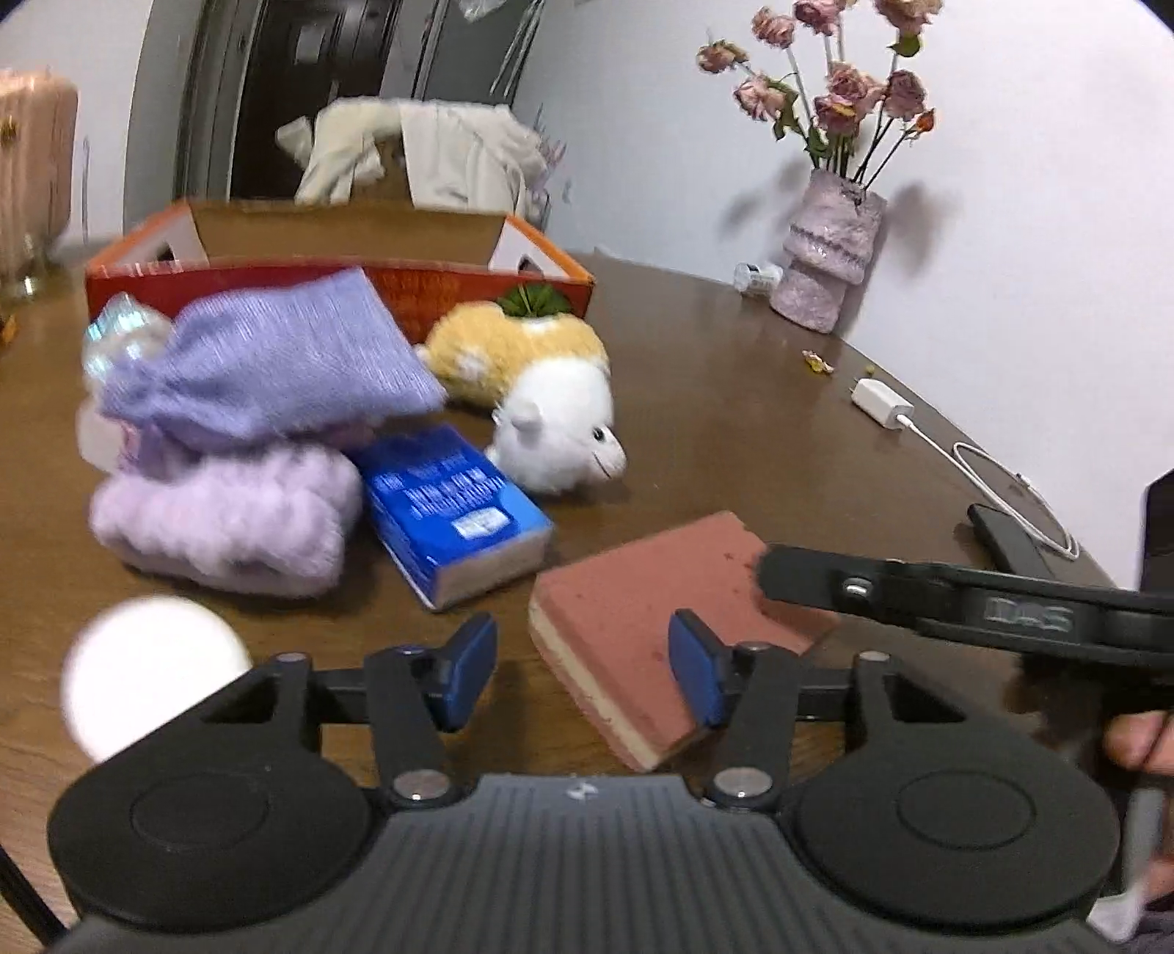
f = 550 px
the blue tissue pack measured width: 5.6 cm
